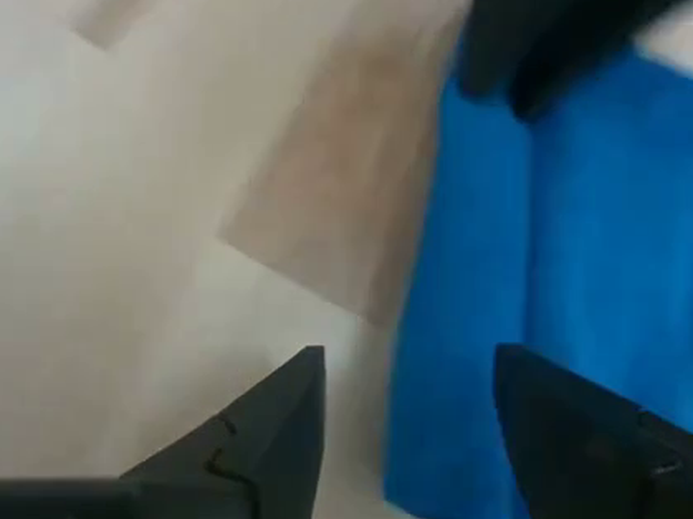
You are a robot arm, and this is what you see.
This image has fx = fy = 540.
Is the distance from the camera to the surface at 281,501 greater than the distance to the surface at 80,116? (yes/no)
no
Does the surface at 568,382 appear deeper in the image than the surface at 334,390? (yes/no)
no
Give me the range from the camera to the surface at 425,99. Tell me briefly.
Around 16.2 cm.
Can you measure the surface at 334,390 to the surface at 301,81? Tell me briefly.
Around 8.2 cm.
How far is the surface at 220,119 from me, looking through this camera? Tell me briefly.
13.5 cm.
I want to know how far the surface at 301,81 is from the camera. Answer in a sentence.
I'd estimate 14.7 cm.
